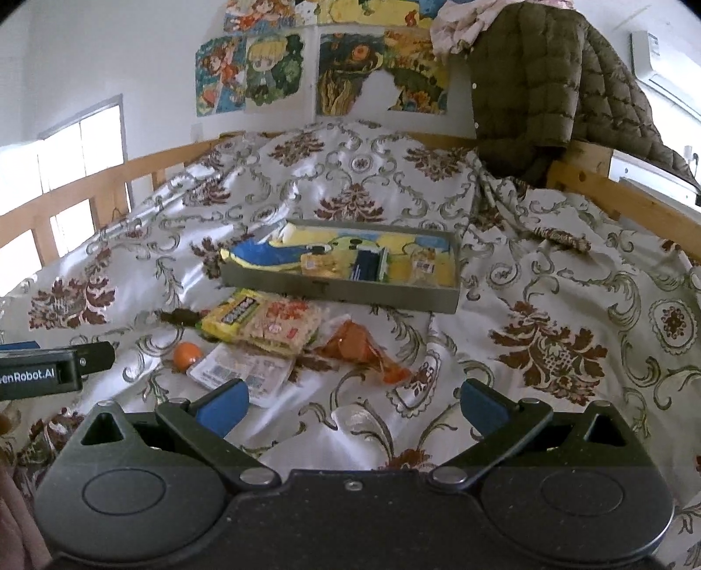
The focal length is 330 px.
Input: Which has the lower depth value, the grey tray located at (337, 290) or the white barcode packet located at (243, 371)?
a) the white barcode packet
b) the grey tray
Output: a
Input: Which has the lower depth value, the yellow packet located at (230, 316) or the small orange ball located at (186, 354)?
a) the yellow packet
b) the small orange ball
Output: b
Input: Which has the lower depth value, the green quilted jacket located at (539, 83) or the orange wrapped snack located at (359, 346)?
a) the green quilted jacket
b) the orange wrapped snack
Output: b
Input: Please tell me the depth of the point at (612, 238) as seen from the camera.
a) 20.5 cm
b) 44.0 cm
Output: b
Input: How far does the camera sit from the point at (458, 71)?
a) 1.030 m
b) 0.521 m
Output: a
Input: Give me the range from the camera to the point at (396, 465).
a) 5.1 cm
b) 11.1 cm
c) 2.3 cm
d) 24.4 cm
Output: d
